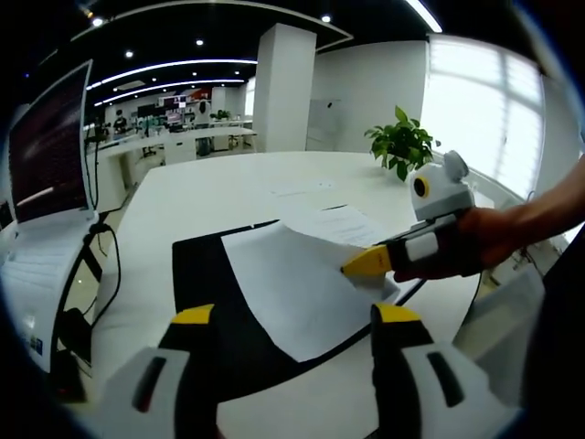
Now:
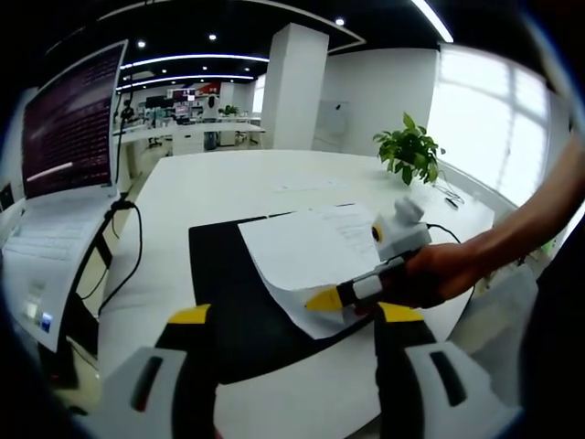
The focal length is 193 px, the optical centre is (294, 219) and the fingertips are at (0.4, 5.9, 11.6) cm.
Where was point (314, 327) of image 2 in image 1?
[308, 344]
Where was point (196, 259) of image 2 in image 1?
[179, 275]
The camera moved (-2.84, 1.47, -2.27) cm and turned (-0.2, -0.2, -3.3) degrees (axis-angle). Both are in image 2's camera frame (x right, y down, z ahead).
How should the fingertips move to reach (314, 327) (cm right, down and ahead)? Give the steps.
Match in image 1: (308, 344)
Lens distortion: too large to triangulate
Depth ≈ 22.8 cm
Right of the camera ≈ 2.7 cm
Down from the camera ≈ 14.5 cm
Offset = (right, down, depth) - fingertips = (2.7, 14.5, 22.8) - (0.4, 5.9, 11.6) = (2.3, 8.6, 11.2) cm
If I closed now, would that point be between the fingertips? no
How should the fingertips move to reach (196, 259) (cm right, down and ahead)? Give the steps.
Match in image 1: (179, 275)
Lens distortion: too large to triangulate
Depth ≈ 30.6 cm
Right of the camera ≈ -17.4 cm
Down from the camera ≈ 7.1 cm
Offset = (right, down, depth) - fingertips = (-17.4, 7.1, 30.6) - (0.4, 5.9, 11.6) = (-17.8, 1.2, 19.0) cm
If I closed now, would that point be between the fingertips? no
